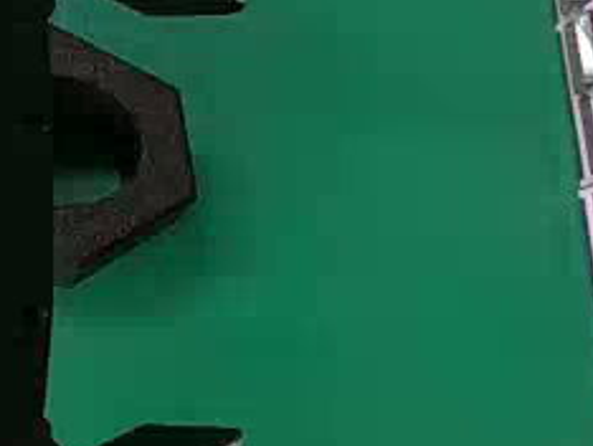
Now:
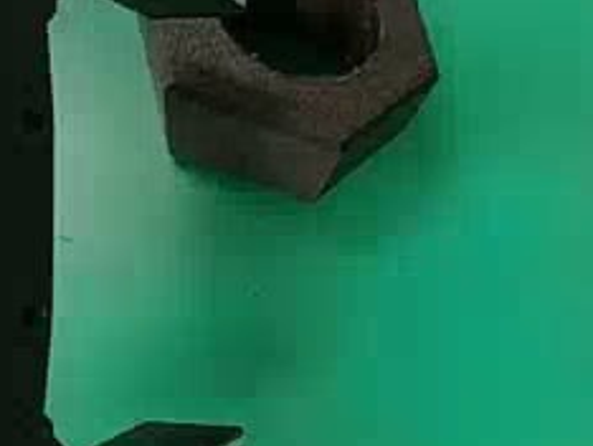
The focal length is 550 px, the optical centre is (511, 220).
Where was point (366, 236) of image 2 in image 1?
[123, 318]
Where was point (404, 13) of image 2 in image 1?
[170, 144]
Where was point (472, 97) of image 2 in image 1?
[254, 192]
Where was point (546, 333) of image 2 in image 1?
[290, 403]
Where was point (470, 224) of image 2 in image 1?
[231, 307]
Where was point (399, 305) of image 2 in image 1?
[146, 380]
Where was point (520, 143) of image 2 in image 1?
[296, 234]
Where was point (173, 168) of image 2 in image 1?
out of view
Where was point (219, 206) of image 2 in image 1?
out of view
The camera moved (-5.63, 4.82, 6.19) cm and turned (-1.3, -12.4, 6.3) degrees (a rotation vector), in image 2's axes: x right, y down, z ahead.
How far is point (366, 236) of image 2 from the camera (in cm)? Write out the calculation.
Match in image 1: (123, 318)
Lens distortion: too large to triangulate
Estimated depth: about 21.9 cm
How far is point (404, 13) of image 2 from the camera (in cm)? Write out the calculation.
Match in image 1: (170, 144)
Lens distortion: small
With the camera's turn undone = (170, 144) rotated by (1.3, 12.4, -6.3) degrees = (310, 168)
Shift in y = 168 - 13 = 155 px
Pixels from centre = 168 - 220 = -52 px
Depth = (focal length * move down - pixels from centre * move ahead) / shift = (550 * 4.82 - (-52) * 6.19) / 155 = (2651 - (-321.88)) / 155 = 2972.88 / 155 = 19.2 cm
